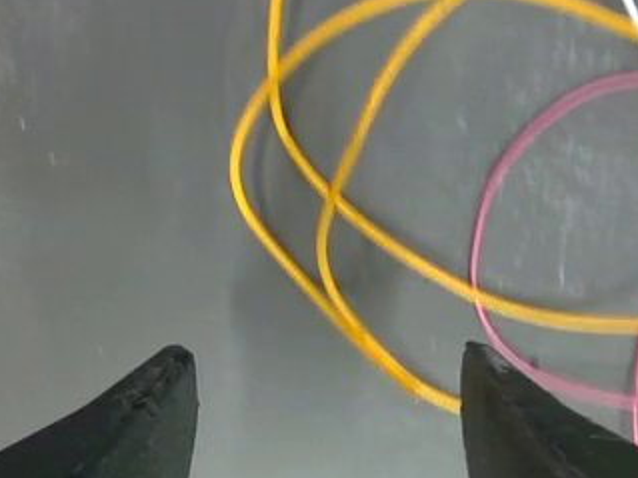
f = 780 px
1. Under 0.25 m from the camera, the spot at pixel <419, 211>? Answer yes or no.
Yes.
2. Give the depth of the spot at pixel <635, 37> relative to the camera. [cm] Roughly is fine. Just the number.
16
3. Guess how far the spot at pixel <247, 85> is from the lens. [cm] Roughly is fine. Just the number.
16
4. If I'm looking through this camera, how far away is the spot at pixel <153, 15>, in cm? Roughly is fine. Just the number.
15
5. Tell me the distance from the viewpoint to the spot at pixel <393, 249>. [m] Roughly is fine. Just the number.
0.17
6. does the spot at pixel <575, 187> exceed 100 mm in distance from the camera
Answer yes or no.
Yes.
